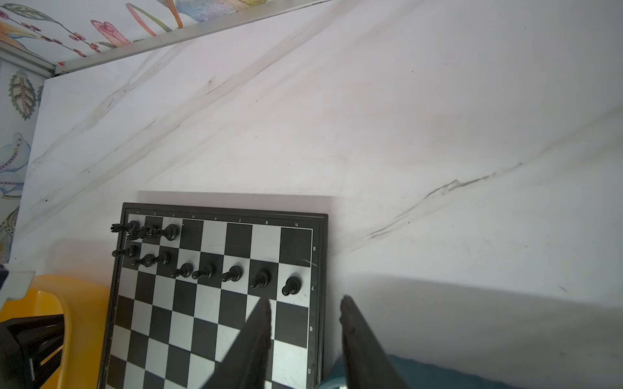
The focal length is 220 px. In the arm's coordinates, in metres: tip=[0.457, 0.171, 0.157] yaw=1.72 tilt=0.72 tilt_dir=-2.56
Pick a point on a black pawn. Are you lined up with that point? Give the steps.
Black pawn: at (293, 284)
Going straight down, the gripper lands at: (349, 259)
Gap right in the picture ≈ -0.049 m
Gap up in the picture ≈ -0.019 m
Picture right, in the arm's axes = (cos(yaw), sin(yaw)) = (cos(1.72), sin(1.72)) = (-0.149, 0.989)
Picture up, in the arm's axes = (-sin(yaw), cos(yaw)) = (-0.989, -0.149)
Move = gap right * picture right + gap up * picture up = -0.049 * (-0.149, 0.989) + (-0.019) * (-0.989, -0.149) = (0.026, -0.046) m
Goal = tip + move = (0.457, 0.171) + (0.026, -0.046) = (0.483, 0.125) m
Length of the move = sqrt(0.026^2 + (-0.046)^2) = 0.053 m
Lined up (within 0.02 m)? 0.053 >= 0.02, so no
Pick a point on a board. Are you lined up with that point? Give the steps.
Board: at (176, 319)
Going straight down, the gripper lands at: (349, 259)
Gap right in the picture ≈ -0.210 m
Gap up in the picture ≈ -0.072 m
Picture right, in the arm's axes = (cos(yaw), sin(yaw)) = (cos(1.72), sin(1.72)) = (-0.149, 0.989)
Picture up, in the arm's axes = (-sin(yaw), cos(yaw)) = (-0.989, -0.149)
Move = gap right * picture right + gap up * picture up = -0.210 * (-0.149, 0.989) + (-0.072) * (-0.989, -0.149) = (0.102, -0.197) m
Goal = tip + move = (0.457, 0.171) + (0.102, -0.197) = (0.559, -0.026) m
Length of the move = sqrt(0.102^2 + (-0.197)^2) = 0.222 m
Lined up (within 0.02 m)? 0.222 >= 0.02, so no
